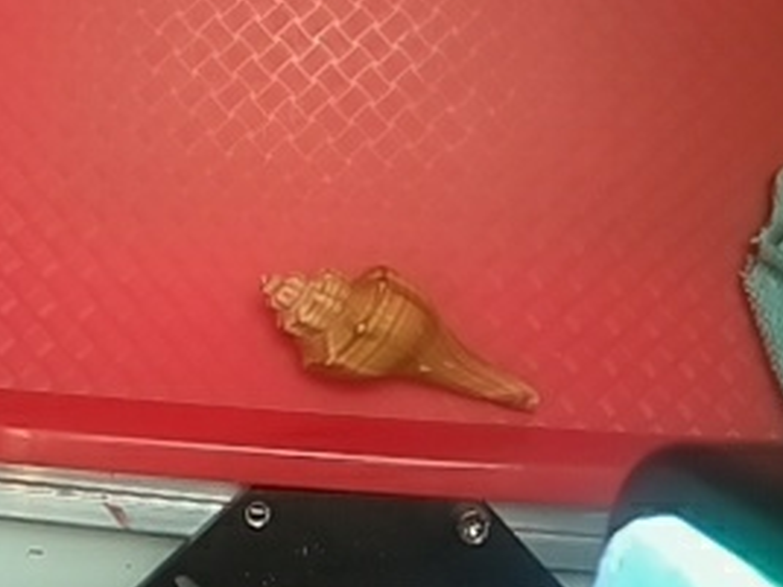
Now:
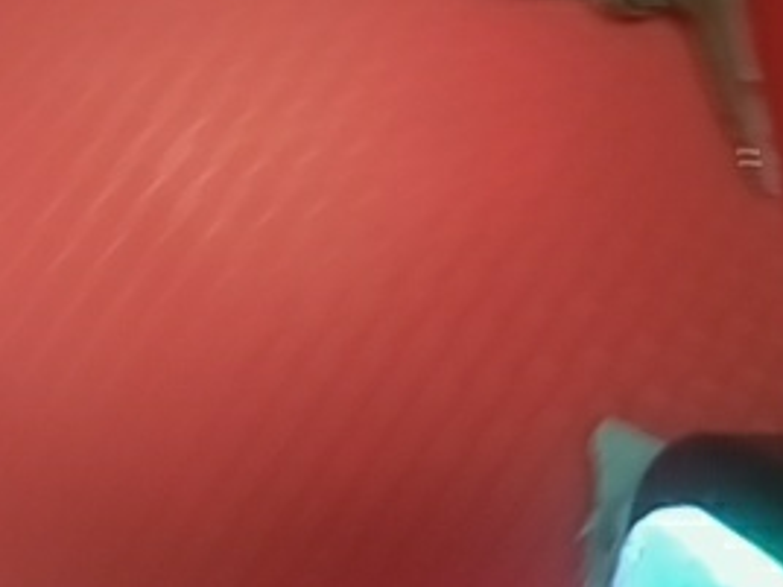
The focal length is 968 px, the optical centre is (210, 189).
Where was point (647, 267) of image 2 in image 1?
out of view
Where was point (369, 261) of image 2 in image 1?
[636, 18]
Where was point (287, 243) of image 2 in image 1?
out of view
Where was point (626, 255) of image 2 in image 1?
out of view
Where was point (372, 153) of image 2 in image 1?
out of view
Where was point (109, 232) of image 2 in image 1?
out of view
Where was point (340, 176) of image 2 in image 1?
out of view
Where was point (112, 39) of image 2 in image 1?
out of view
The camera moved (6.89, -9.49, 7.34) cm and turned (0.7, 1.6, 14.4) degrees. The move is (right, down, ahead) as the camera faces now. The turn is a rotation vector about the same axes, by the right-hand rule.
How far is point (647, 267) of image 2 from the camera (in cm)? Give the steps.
Match in image 1: out of view, so can't triangulate
Depth by eye ≈ 21.7 cm
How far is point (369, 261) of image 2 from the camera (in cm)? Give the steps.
Match in image 1: (636, 18)
Lens distortion: small
Corrected for the turn = (636, 18) rotated by (-0.7, -1.6, -14.4) degrees = (550, -64)
Shift in y = -64 - 261 = -325 px
Pixels from centre = -64 - 189 = -253 px
Depth = (focal length · move down - pixels from centre · move ahead) / shift = (968 · (-9.49) - (-253) · 7.34) / (-325) = (-9186.32 - (-1857.02)) / (-325) = -7329.3 / (-325) = 22.6 cm
